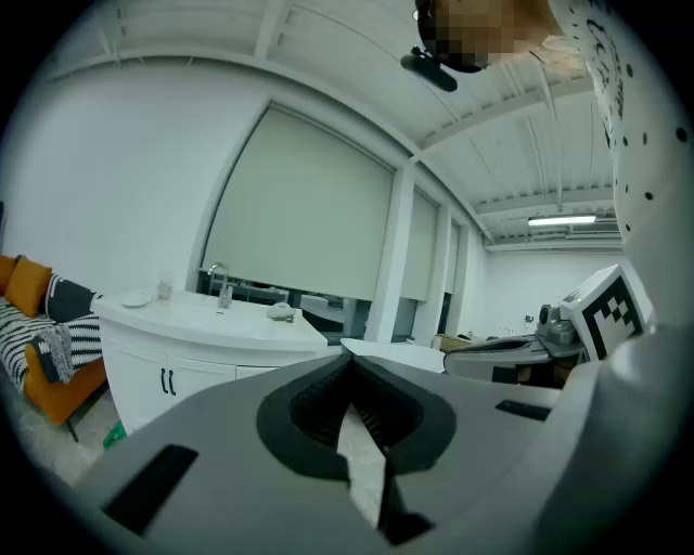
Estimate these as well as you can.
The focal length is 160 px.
Can you tell me whether the spot at (x=448, y=247) or the spot at (x=285, y=181) is closer to the camera?
the spot at (x=285, y=181)
Report the point-to-point distance between the spot at (x=455, y=259) and the spot at (x=385, y=242).
1.93 meters
Quick one: depth of the spot at (x=273, y=327)?
0.80 meters
So how far away from us is the spot at (x=488, y=266) in this picture?
3.38 meters
Which of the spot at (x=385, y=242) and the spot at (x=455, y=259) is the camera farther from?
the spot at (x=455, y=259)
How much distance separates the camera from the spot at (x=389, y=254)?
1.68 meters
